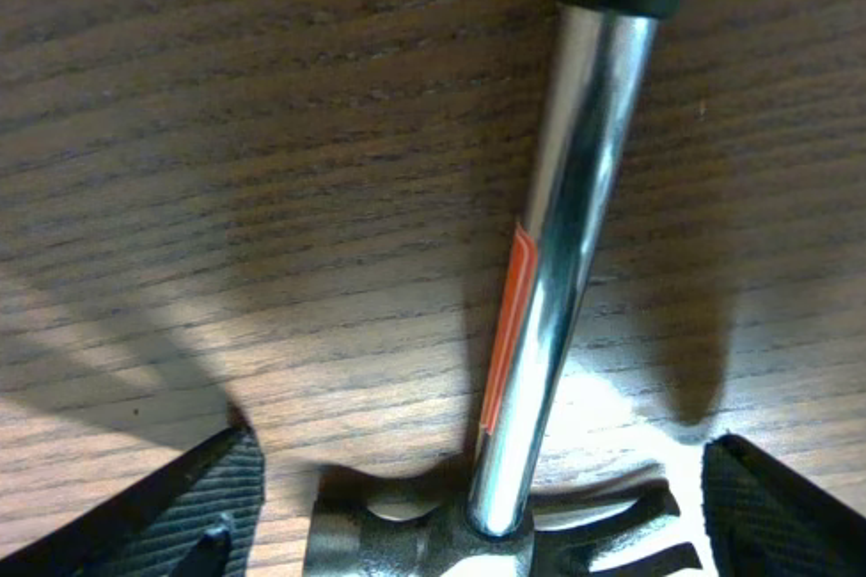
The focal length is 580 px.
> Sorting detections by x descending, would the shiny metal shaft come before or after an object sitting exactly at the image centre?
Before
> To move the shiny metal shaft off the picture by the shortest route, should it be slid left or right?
Right
